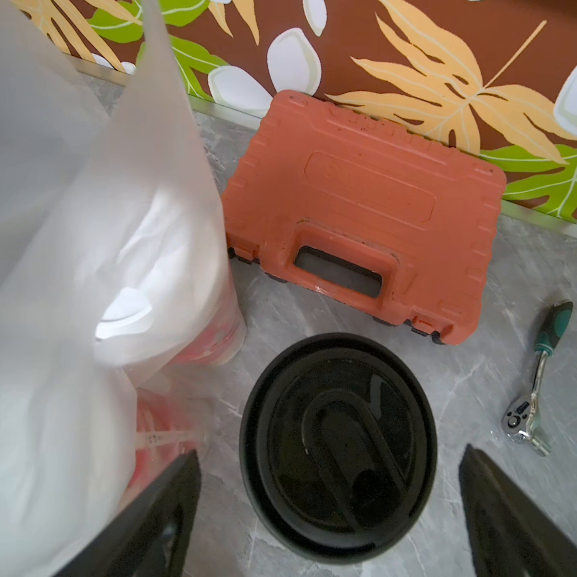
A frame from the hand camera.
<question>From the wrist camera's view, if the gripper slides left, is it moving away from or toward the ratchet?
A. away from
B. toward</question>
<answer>A</answer>
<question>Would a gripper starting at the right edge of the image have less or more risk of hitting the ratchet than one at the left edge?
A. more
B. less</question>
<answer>A</answer>
